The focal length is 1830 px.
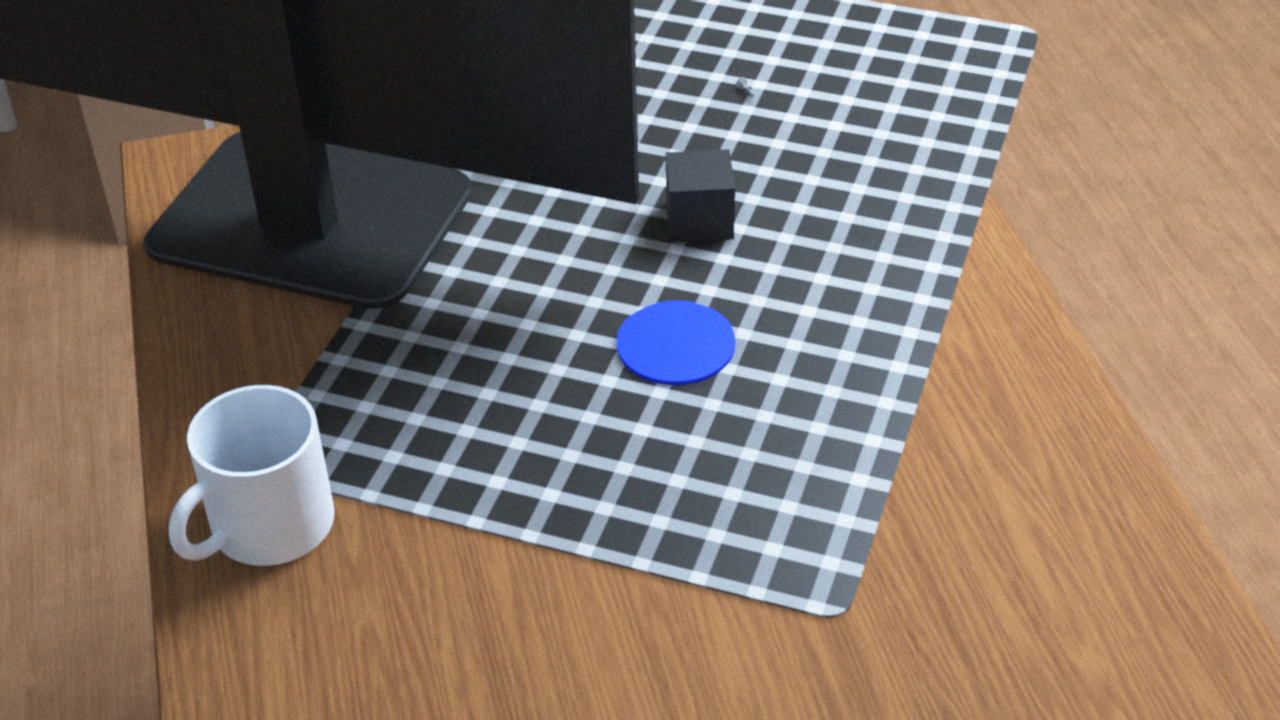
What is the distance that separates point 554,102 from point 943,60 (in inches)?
17.83

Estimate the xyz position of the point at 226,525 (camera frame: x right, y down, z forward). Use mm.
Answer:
(-262, 105, 1156)

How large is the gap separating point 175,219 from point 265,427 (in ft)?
0.97

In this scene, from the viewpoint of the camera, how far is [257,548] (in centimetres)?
116.4

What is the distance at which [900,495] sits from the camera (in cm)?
121.2

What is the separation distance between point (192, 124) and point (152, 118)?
0.169 ft

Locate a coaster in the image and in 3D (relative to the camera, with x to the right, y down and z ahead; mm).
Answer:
[676, 343], at (26, -12, 1315)

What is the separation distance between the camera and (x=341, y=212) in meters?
1.42

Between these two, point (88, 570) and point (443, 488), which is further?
point (88, 570)

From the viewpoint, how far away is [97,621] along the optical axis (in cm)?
201.9

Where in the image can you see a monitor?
(353, 92)

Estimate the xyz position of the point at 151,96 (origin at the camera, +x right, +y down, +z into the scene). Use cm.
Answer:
(-37.3, -20.1, 139.6)

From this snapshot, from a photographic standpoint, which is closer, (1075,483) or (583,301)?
(1075,483)

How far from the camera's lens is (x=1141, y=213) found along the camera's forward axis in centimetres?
250.5

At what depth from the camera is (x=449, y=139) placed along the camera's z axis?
1324 mm

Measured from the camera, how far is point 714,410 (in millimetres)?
1270

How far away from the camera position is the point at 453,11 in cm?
124.5

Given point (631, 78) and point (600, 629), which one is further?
point (631, 78)

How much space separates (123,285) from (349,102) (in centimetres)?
120.5
